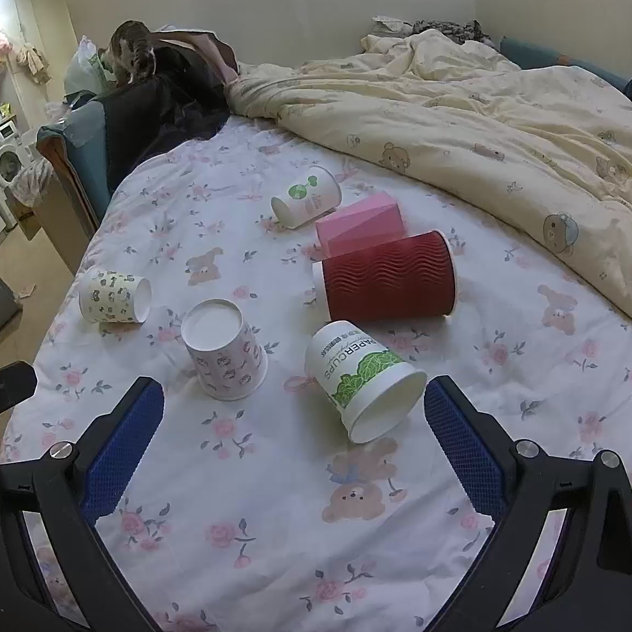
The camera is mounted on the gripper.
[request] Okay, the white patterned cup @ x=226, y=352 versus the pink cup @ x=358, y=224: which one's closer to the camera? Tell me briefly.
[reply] The white patterned cup, by the look of it.
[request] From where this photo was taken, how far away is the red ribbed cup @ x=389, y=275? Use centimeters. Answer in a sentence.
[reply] It's 28.5cm away.
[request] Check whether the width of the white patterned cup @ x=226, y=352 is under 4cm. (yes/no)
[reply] No.
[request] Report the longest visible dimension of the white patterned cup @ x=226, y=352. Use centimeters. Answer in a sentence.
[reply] It's about 9.2cm long.
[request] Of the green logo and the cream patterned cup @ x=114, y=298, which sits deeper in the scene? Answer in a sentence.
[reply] It would be the green logo.
